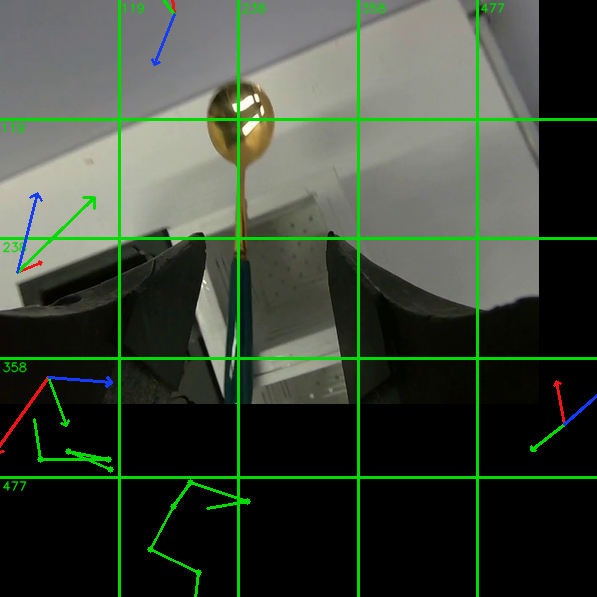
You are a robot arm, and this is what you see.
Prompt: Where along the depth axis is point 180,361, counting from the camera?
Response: 11 cm

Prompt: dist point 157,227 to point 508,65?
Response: 39 cm

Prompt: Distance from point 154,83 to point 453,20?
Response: 29 cm

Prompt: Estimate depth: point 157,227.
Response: 34 cm

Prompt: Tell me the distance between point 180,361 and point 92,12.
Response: 20 cm

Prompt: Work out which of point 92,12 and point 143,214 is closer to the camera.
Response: point 92,12

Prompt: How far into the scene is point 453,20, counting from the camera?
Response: 32 cm

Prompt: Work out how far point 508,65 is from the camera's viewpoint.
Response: 33 cm

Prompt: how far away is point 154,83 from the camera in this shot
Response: 29 cm

